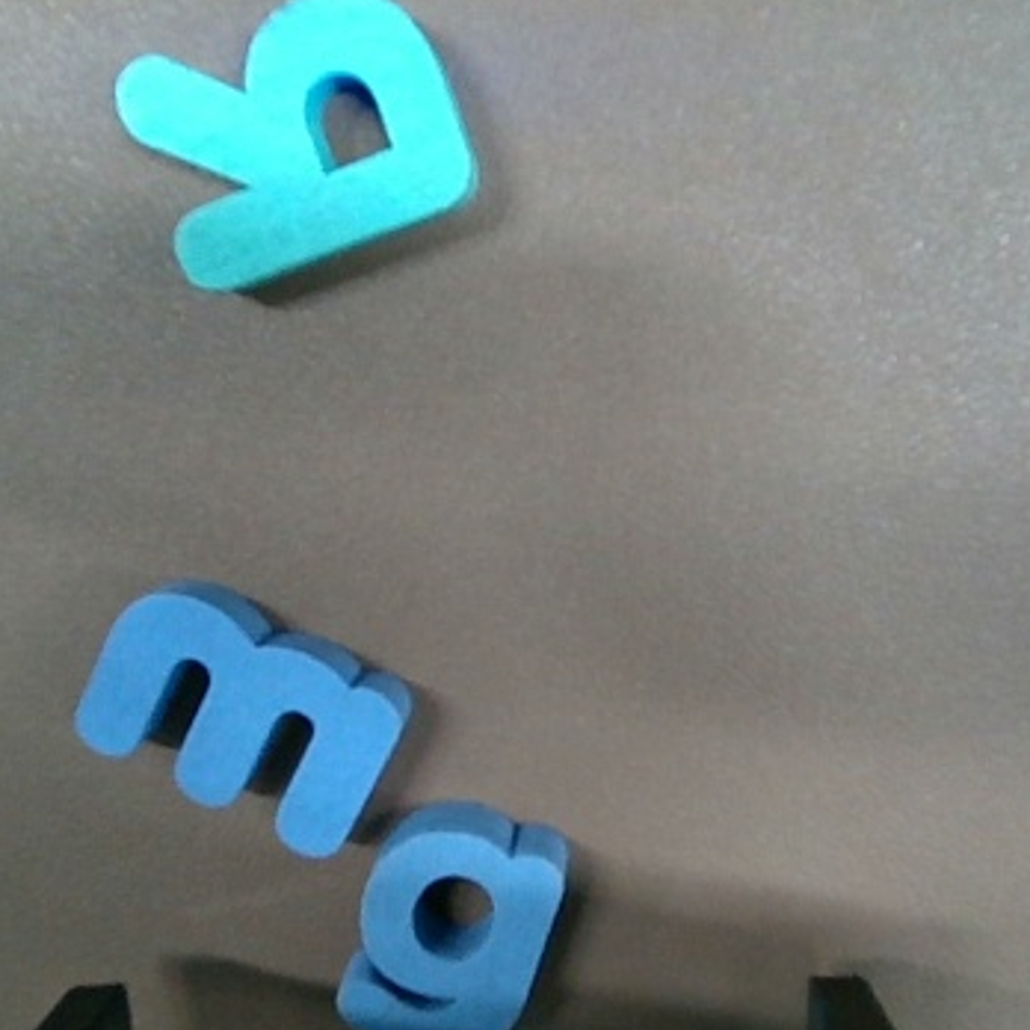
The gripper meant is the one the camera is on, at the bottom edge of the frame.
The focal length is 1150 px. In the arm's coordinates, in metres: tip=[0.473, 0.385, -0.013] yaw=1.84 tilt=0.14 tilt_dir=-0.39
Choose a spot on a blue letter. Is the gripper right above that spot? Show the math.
Blue letter: at (433, 987)
Spot straight below the gripper: (473, 995)
Error right in the image ≈ -0.002 m
Error up in the image ≈ 0.013 m
Image right, in the arm's axes = (cos(yaw), sin(yaw)) = (cos(1.84), sin(1.84)) = (-0.266, 0.964)
Image up, in the arm's axes = (-sin(yaw), cos(yaw)) = (-0.964, -0.266)
Move = error right * image right + error up * image up = -0.002 * (-0.266, 0.964) + 0.013 * (-0.964, -0.266) = (-0.012, -0.005) m
New position = tip + move = (0.473, 0.385) + (-0.012, -0.005) = (0.461, 0.380) m
Distance to move = sqrt((-0.012)^2 + (-0.005)^2) = 0.013 m
Lined up (within 0.02 m)? 0.013 < 0.02, so yes
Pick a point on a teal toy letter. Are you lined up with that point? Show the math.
Teal toy letter: at (300, 205)
Spot straight below the gripper: (473, 995)
Error right in the image ≈ -0.013 m
Error up in the image ≈ 0.106 m
Image right, in the arm's axes = (cos(yaw), sin(yaw)) = (cos(1.84), sin(1.84)) = (-0.266, 0.964)
Image up, in the arm's axes = (-sin(yaw), cos(yaw)) = (-0.964, -0.266)
Move = error right * image right + error up * image up = -0.013 * (-0.266, 0.964) + 0.106 * (-0.964, -0.266) = (-0.099, -0.041) m
New position = tip + move = (0.473, 0.385) + (-0.099, -0.041) = (0.374, 0.344) m
Distance to move = sqrt((-0.099)^2 + (-0.041)^2) = 0.107 m
Lined up (within 0.02 m)? 0.107 >= 0.02, so no
